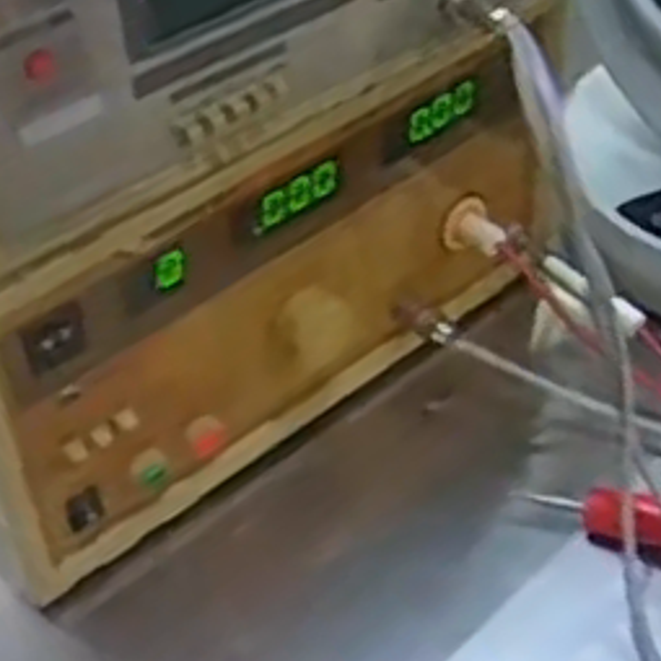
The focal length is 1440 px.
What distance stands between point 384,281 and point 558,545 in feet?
0.49

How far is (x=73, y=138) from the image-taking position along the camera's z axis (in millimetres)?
489

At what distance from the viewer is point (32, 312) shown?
0.53m

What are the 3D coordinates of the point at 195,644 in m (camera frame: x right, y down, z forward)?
(-0.057, 0.133, 0.624)

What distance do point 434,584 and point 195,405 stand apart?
135 mm

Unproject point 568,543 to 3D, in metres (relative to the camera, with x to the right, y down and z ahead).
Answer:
(0.106, 0.095, 0.643)

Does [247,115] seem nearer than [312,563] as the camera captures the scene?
Yes

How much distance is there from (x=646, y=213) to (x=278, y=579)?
256mm

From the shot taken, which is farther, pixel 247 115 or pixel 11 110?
pixel 247 115

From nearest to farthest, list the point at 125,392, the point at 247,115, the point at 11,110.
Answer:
1. the point at 11,110
2. the point at 247,115
3. the point at 125,392

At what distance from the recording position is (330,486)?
26.58 inches

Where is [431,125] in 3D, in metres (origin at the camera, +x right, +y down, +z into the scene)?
(0.045, -0.091, 0.634)

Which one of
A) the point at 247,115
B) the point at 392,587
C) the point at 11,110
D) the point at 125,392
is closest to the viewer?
the point at 11,110

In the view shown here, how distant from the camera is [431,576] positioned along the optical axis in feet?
2.16

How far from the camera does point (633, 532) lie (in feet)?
1.99

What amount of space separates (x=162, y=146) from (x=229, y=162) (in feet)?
0.12

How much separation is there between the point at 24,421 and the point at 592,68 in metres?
0.35

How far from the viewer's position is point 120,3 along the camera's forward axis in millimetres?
472

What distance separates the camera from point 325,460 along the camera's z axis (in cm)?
68.0

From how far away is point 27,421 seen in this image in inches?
22.14

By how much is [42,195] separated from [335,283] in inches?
7.41

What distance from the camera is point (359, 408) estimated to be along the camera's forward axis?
697 mm

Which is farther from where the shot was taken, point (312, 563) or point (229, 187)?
point (312, 563)
